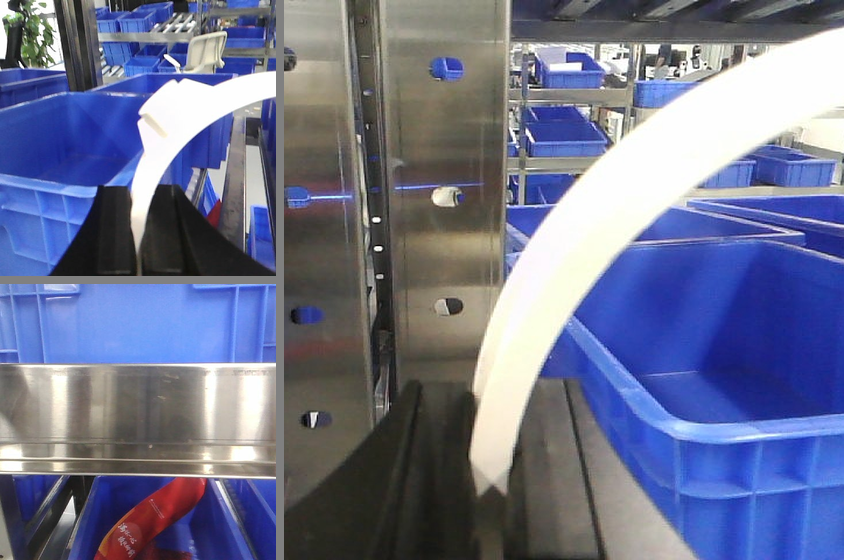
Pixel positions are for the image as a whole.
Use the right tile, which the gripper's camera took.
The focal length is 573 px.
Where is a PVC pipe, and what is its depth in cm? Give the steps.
Position in the image: (553, 270)
Edge pixels: (478, 404), (815, 35)
Size in the image = sqrt((815 - 478)^2 + (404 - 35)^2) = 500 px
Actual size ≈ 7.7 cm
Depth = focal length * actual size / size in the image = 573 * 7.7 / 500 = 8.8 cm
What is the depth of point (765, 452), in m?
0.25
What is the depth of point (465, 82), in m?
0.21
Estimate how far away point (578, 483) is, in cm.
8.1
